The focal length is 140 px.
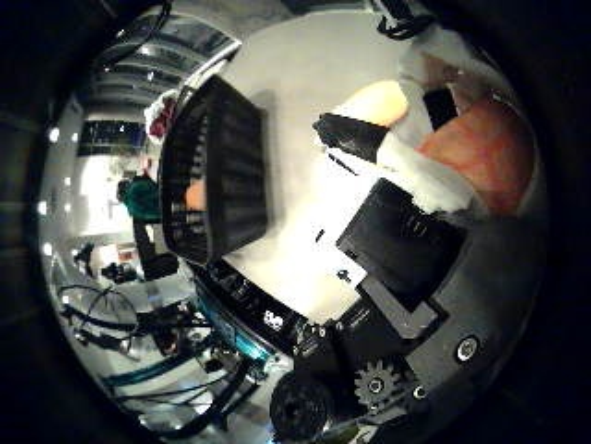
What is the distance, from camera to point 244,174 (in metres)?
0.234

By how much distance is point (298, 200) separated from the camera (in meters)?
0.252

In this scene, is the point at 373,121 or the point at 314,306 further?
the point at 314,306

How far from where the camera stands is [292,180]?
10.03 inches

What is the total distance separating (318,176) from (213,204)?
0.171m

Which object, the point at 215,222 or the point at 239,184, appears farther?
the point at 239,184

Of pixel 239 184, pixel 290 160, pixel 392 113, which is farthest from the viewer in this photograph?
pixel 290 160

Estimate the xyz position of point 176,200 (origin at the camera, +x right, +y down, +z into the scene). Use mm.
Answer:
(-352, -53, 338)

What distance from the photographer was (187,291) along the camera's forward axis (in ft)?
1.239

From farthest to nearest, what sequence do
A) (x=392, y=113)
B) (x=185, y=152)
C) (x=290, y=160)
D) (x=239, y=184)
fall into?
(x=185, y=152), (x=290, y=160), (x=239, y=184), (x=392, y=113)

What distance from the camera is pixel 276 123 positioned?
264 millimetres

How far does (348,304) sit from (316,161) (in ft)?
0.861

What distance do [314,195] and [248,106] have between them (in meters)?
0.243

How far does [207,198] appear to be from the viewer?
16.4 centimetres

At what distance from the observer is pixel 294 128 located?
245 mm

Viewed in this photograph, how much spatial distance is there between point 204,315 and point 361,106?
0.714 m

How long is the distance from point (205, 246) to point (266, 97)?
396 millimetres

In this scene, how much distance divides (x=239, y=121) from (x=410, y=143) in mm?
299

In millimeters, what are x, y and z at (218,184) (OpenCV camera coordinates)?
(-107, -49, 182)

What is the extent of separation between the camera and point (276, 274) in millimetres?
289

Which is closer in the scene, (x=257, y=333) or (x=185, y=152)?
(x=257, y=333)

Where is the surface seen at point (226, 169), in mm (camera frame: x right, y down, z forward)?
(-103, -76, 195)

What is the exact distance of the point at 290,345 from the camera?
260 millimetres
